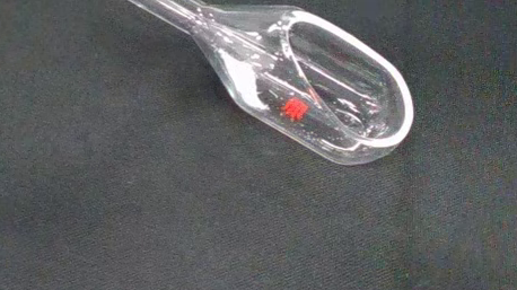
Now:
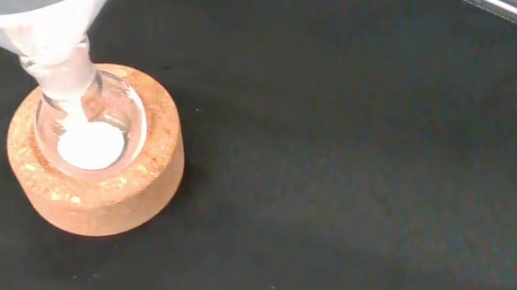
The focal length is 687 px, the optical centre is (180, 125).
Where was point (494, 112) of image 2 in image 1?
[126, 173]
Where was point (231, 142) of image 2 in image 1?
out of view
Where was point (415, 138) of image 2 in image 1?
out of view
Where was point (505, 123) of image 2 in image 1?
[138, 194]
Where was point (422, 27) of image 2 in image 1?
[47, 29]
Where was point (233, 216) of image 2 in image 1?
out of view
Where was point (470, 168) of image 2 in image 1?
[60, 278]
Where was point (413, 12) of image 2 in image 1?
[39, 5]
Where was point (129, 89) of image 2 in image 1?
out of view
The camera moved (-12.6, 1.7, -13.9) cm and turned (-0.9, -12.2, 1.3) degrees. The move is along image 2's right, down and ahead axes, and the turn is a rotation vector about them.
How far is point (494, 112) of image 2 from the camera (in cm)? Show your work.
In image 1: (126, 173)
Lens distortion: small
With the camera's turn undone = (126, 173) rotated by (0.9, 12.2, -1.3) degrees = (274, 162)
Disparity in x = 274 - 494 = -220 px
Pixels from centre = 274 - 180 = 94 px
Depth = (focal length * move right - pixels from centre * move ahead) / disparity = (687 * (-12.6) - 94 * (-13.9)) / (-220) = (-8656.2 - (-1306.6)) / (-220) = -7349.6 / (-220) = 33.4 cm
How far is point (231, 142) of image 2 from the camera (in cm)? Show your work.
In image 1: out of view, so can't triangulate
Estimated depth ~ 34.1 cm
